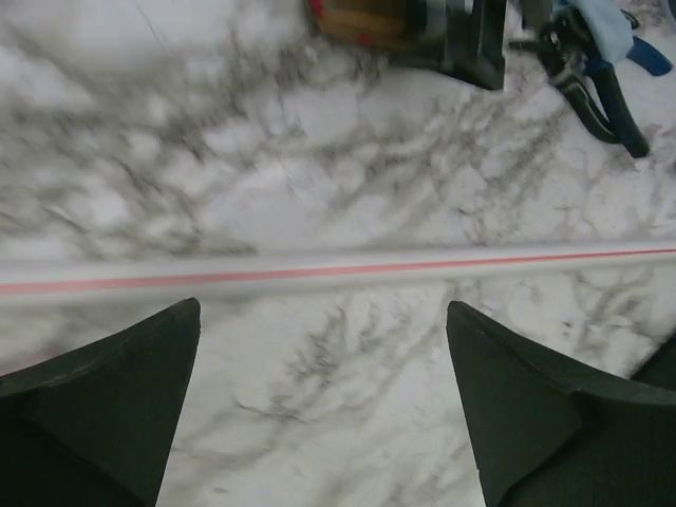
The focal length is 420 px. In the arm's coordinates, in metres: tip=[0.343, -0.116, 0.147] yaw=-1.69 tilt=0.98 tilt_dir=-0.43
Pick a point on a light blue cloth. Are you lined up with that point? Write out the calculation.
Light blue cloth: at (608, 25)
Going straight down, the gripper lands at: (246, 294)
Error right in the picture ~ 0.303 m
Error up in the picture ~ 0.229 m
Picture right, in the arm's axes = (cos(yaw), sin(yaw)) = (cos(-1.69), sin(-1.69)) = (-0.119, -0.993)
Picture up, in the arm's axes = (-sin(yaw), cos(yaw)) = (0.993, -0.119)
Move = error right * picture right + error up * picture up = 0.303 * (-0.119, -0.993) + 0.229 * (0.993, -0.119) = (0.191, -0.328) m
Target = tip + move = (0.343, -0.116) + (0.191, -0.328) = (0.534, -0.444) m
Length of the move = sqrt(0.191**2 + (-0.328)**2) = 0.380 m
Lined up (within 0.02 m)? 0.380 >= 0.02, so no
